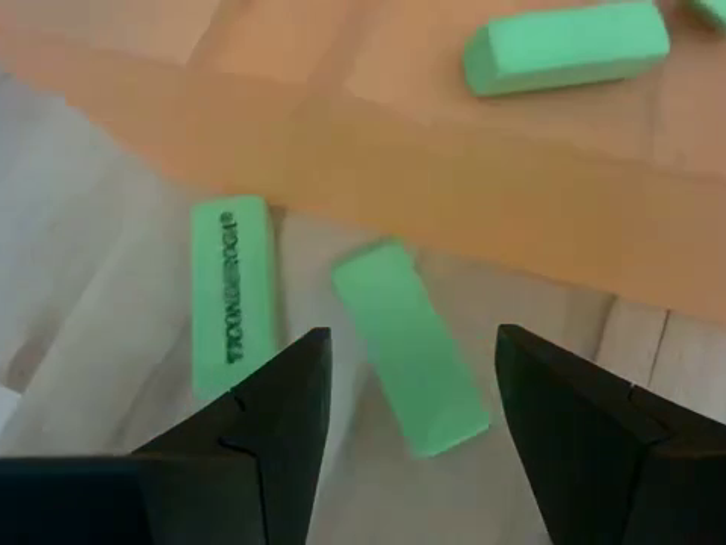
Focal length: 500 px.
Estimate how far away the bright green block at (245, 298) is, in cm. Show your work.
Real size ≈ 2.2 cm
Opposite edges: (192, 298), (276, 298)
Size in pixels = 276 - 192 = 84 px
Depth = focal length * real size / size in pixels = 500 * 2.2 / 84 = 13.1 cm
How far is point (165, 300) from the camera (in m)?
0.145
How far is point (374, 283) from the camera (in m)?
0.137
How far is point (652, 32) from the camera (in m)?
0.151
